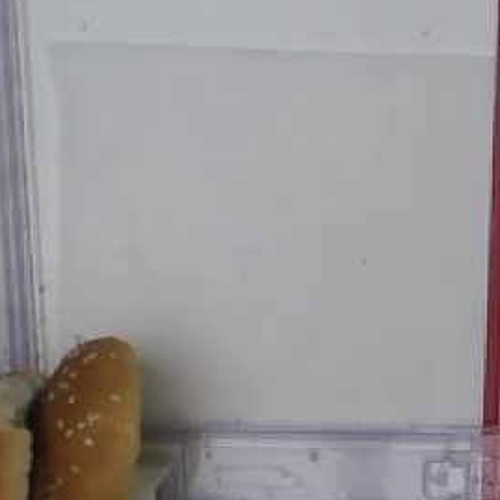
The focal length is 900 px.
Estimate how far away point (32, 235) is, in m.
0.31
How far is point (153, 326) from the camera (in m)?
0.31
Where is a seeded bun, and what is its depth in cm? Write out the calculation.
Pixel: (88, 430)
Endpoints: (35, 468), (133, 475)
Apparent span = √((133 − 35)² + (475 − 468)²) = 98 px
Physical span ≈ 2.7 cm
Distance from the camera = focal length × physical span ÷ apparent span = 900 × 2.7 ÷ 98 = 24.8 cm
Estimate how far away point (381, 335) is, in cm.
30.7
